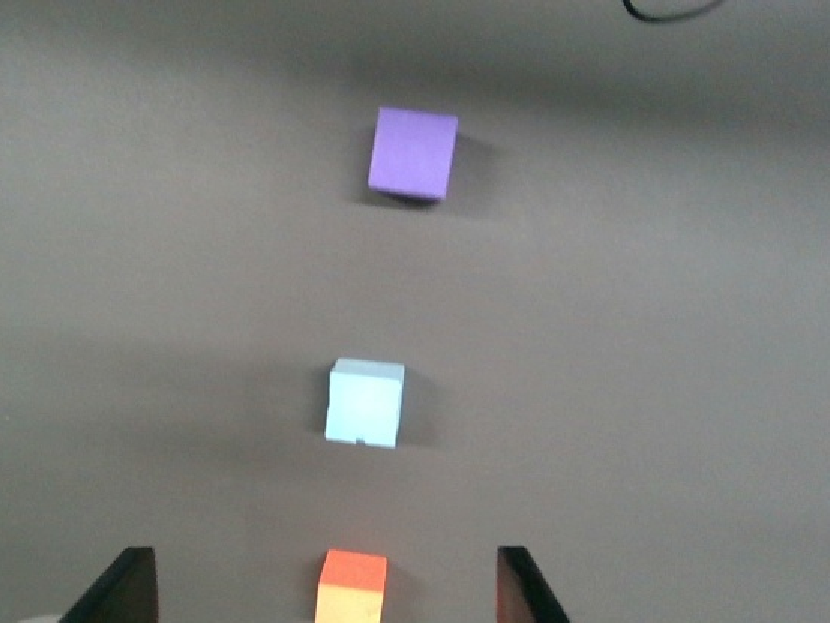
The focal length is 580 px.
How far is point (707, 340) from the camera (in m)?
0.504
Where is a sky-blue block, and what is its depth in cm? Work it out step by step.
Location: (365, 409)
Edges: (329, 399), (401, 406)
Size in the image = sqrt((401 - 329)**2 + (406 - 399)**2) = 72 px
Real size ~ 6.0 cm
Depth = focal length * real size / size in the image = 580 * 6.0 / 72 = 48.3 cm
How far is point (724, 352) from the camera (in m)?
0.504
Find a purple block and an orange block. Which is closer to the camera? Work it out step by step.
Purple block: pixel (415, 143), depth ~ 44.3 cm
Orange block: pixel (351, 589), depth ~ 54.0 cm
Comparison: 44.3 < 54.0
Answer: purple block
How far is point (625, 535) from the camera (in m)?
0.550
